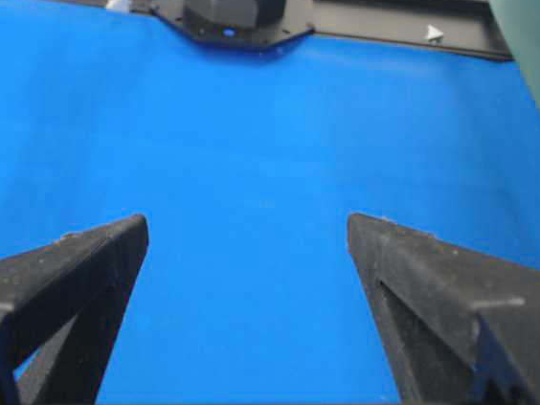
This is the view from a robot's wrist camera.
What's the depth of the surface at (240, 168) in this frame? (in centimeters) Maybe 56.9 cm.
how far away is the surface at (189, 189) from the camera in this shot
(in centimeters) 53.9 cm.
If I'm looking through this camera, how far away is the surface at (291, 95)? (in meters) It's 0.670 m away.
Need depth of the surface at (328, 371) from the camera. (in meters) The camera is 0.428 m from the surface at (328, 371).
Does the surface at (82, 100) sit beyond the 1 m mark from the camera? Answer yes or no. no
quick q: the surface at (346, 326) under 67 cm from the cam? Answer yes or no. yes
